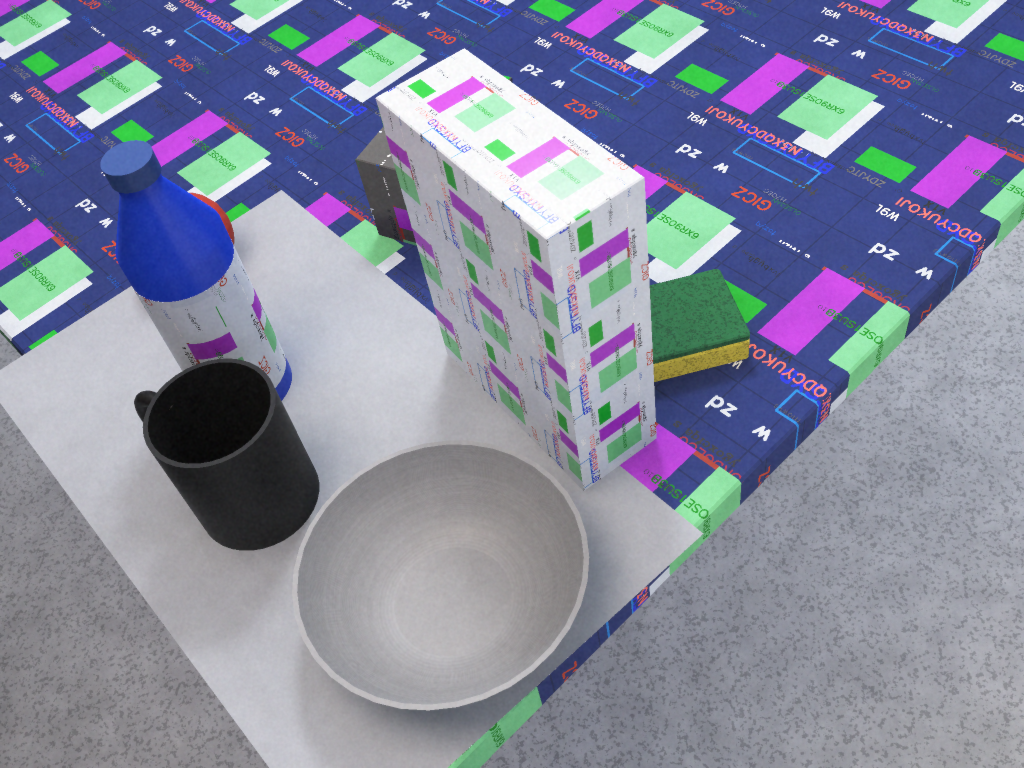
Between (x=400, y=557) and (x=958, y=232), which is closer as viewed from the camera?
(x=400, y=557)

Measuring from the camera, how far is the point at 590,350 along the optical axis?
22.95 inches

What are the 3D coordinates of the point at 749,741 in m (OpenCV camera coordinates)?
(0.307, 0.462, 1.392)

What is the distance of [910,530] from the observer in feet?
5.07

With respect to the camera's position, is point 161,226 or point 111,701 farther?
point 111,701

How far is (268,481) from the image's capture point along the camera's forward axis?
0.64m

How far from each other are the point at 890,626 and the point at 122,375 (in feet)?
3.60

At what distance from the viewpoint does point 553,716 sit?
4.745 ft

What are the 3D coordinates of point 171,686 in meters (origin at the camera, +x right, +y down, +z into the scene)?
(-0.489, 0.434, 1.547)

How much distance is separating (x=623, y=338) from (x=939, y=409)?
48.25 inches

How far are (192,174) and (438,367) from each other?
326 millimetres

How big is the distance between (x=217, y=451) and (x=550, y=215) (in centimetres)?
31.5

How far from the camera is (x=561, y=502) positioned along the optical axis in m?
0.62

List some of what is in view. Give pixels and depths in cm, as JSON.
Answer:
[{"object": "bowl", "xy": [440, 575], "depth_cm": 64.8}, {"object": "bottle", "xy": [187, 269], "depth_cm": 63.5}]

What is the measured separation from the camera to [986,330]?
1.74 metres

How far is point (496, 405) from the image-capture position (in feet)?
2.38

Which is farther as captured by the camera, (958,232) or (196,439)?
(958,232)

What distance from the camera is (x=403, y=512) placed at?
66.2 cm
